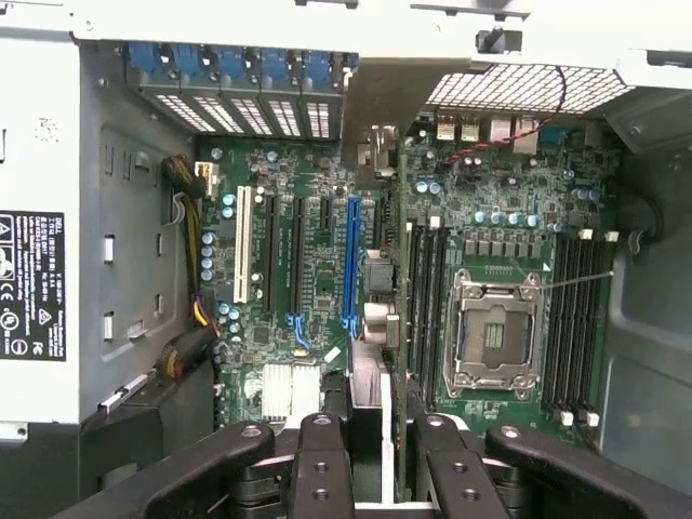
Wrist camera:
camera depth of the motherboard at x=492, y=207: 12.9 inches.
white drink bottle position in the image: No white drink bottle in view.
